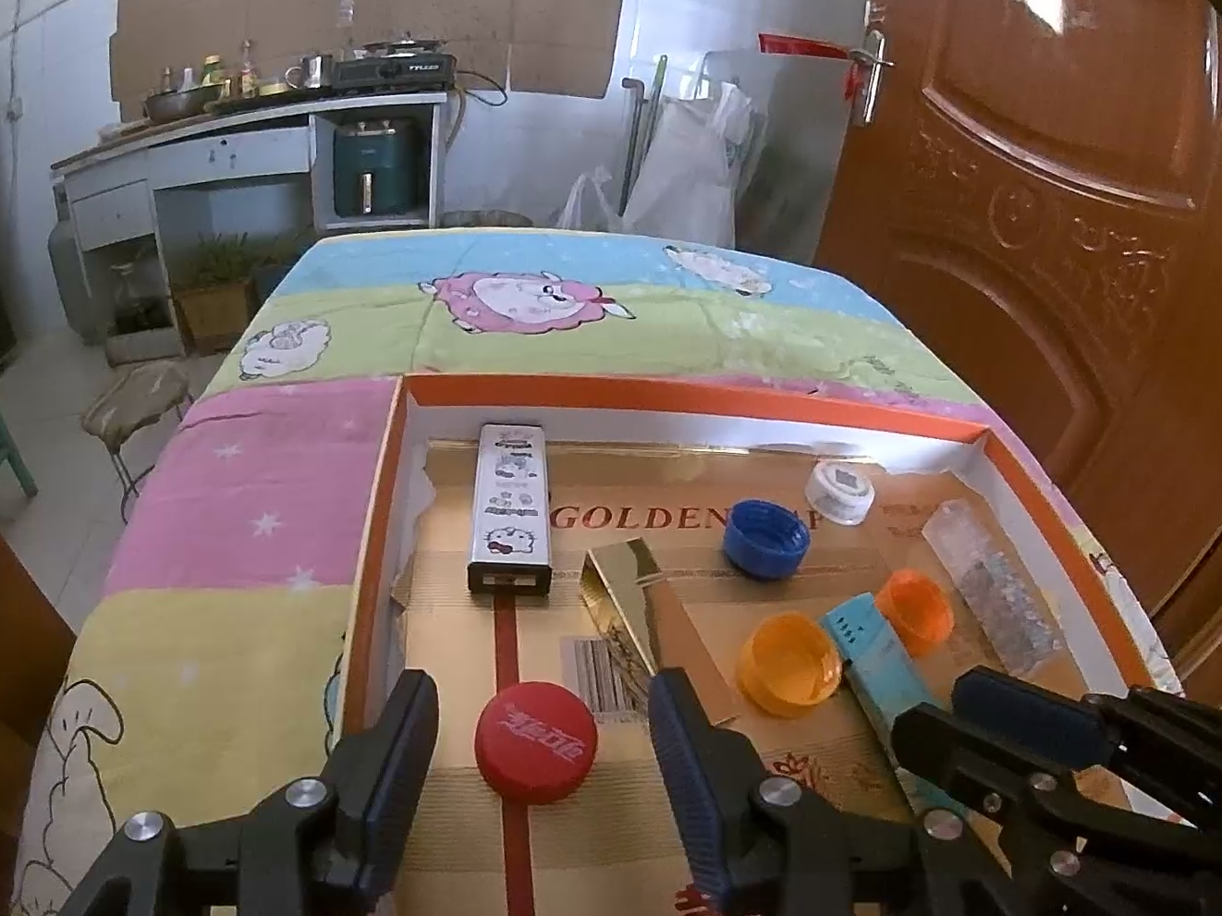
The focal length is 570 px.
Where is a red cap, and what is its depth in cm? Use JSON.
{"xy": [534, 735], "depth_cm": 12.9}
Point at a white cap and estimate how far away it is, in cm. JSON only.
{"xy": [837, 493], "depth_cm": 20.8}
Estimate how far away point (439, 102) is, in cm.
106.5
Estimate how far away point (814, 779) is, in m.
0.14
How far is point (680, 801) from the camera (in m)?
0.09
